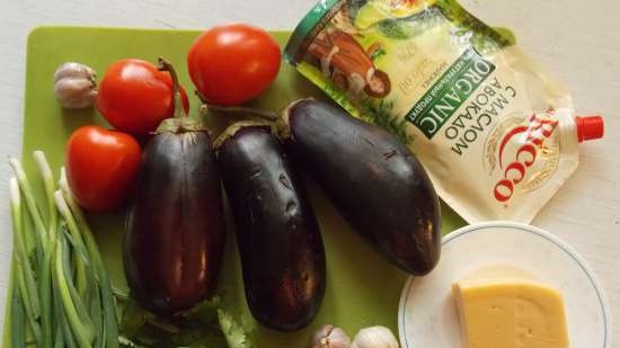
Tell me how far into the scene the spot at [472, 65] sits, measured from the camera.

From the lens, the spot at [472, 65] is about 0.832 metres away.

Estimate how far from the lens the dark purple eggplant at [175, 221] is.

The z-distance from the camera to the dark purple eggplant at [175, 221] is 0.759 metres.

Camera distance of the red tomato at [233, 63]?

Seen from the camera, the red tomato at [233, 63] lies at a depth of 0.797 metres.

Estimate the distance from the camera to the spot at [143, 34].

In camera coordinates, the spot at [143, 34] has a depth of 0.847 metres.

